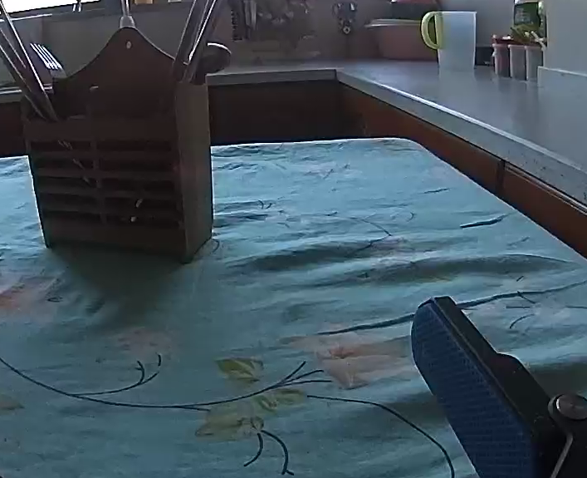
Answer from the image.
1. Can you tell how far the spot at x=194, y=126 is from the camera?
37.7 cm
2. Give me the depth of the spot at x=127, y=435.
21.4 cm
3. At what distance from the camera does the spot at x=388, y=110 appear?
95.0 cm
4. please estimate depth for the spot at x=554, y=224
44.2 cm
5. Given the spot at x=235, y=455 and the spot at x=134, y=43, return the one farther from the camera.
the spot at x=134, y=43
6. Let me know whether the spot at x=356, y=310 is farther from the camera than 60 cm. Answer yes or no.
no
